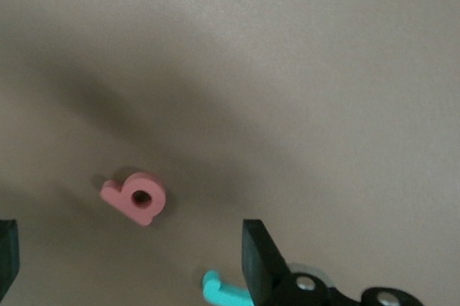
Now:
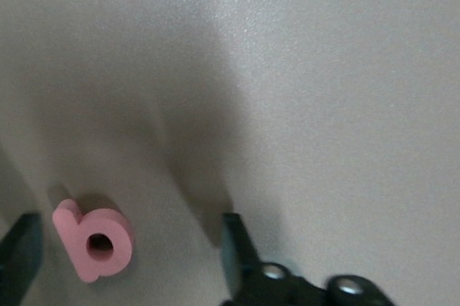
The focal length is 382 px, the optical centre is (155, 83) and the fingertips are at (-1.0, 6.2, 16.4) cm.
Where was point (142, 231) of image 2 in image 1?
[172, 178]
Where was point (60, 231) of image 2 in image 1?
[111, 202]
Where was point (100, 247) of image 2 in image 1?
[143, 200]
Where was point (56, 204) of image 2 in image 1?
[100, 187]
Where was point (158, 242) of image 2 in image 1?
[188, 185]
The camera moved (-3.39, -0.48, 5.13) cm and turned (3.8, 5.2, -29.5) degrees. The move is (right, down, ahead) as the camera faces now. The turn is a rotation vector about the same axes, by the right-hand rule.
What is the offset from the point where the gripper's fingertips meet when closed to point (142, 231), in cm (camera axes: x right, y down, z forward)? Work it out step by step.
Same point in image 1: (172, 178)
Lens distortion: small
Corrected for the turn = (172, 178) rotated by (-3.8, -5.2, 29.5) degrees = (82, 192)
Parallax in x = 82 − 142 = -60 px
Pixels from centre = 82 − 155 = -73 px
Depth = (focal length × move right − pixels from centre × move ahead) ÷ parallax = (382 × (-3.39) − (-73) × 5.13) ÷ (-60) = (-1294.98 − (-374.49)) ÷ (-60) = -920.49 ÷ (-60) = 15.3 cm
Right of the camera = (x − centre x) × depth ÷ focal length = (142 − 155) × 15.3 ÷ 382 = -0.5 cm
Down from the camera = (y − centre y) × depth ÷ focal length = (231 − 83) × 15.3 ÷ 382 = 5.9 cm
Offset = (right, down, depth) − fingertips = (-0.5, 5.9, 15.3) − (-1.0, 6.2, 16.4) = (0.5, -0.3, -1.1) cm
Between the fingers? yes
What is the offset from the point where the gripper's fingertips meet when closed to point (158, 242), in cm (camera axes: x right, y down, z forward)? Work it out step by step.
Same point in image 1: (188, 185)
Lens distortion: small
Corrected for the turn = (188, 185) rotated by (-3.8, -5.2, 29.5) degrees = (93, 206)
Parallax in x = 93 − 158 = -65 px
Pixels from centre = 93 − 155 = -62 px
Depth = (focal length × move right − pixels from centre × move ahead) ÷ parallax = (382 × (-3.39) − (-62) × 5.13) ÷ (-65) = (-1294.98 − (-318.06)) ÷ (-65) = -976.92 ÷ (-65) = 15.0 cm
Right of the camera = (x − centre x) × depth ÷ focal length = (158 − 155) × 15.0 ÷ 382 = 0.1 cm
Down from the camera = (y − centre y) × depth ÷ focal length = (242 − 83) × 15.0 ÷ 382 = 6.2 cm
Offset = (right, down, depth) − fingertips = (0.1, 6.2, 15.0) − (-1.0, 6.2, 16.4) = (1.1, 0.0, -1.4) cm
Between the fingers? yes
